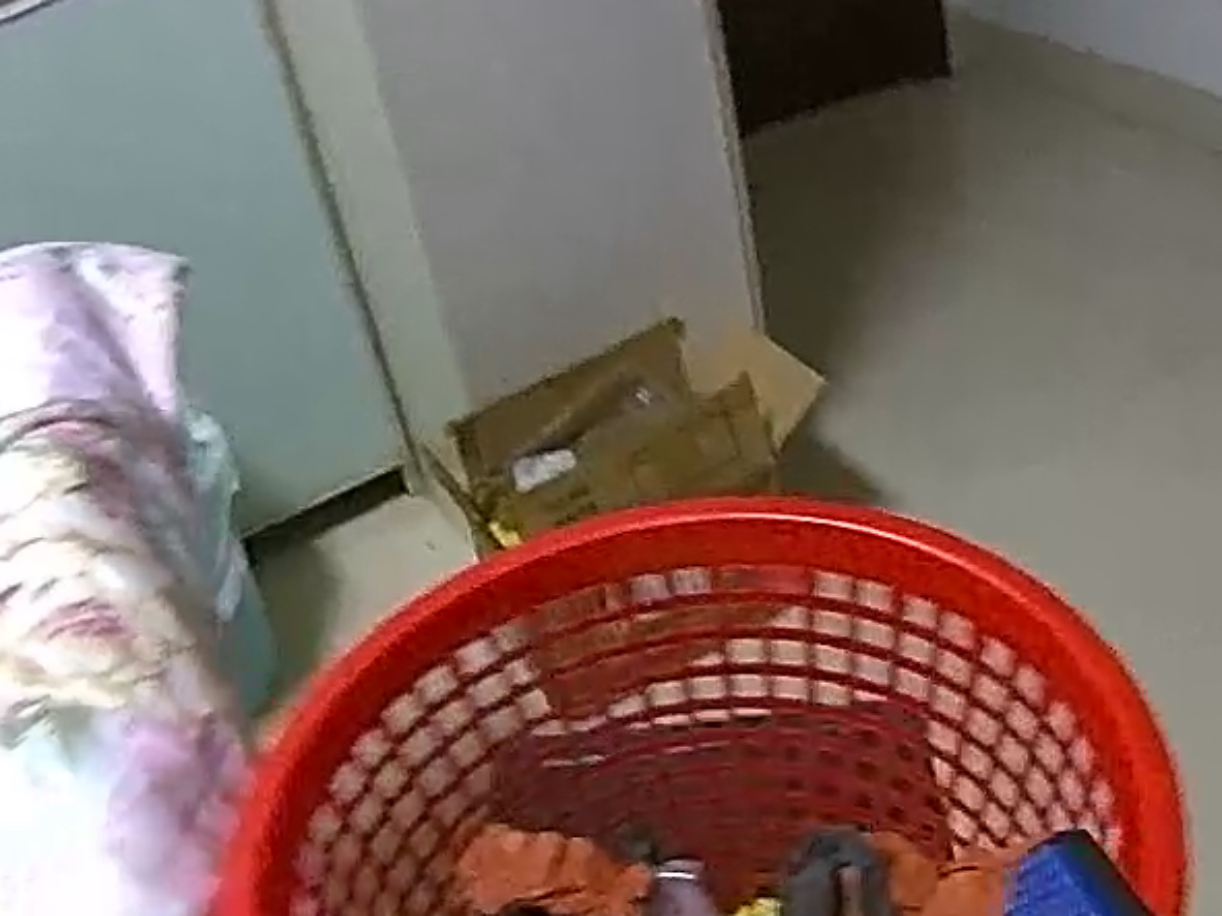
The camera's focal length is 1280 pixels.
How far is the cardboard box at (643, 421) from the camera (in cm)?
119.7
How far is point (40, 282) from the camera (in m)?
0.553
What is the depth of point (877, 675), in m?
0.332
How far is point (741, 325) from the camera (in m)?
1.256
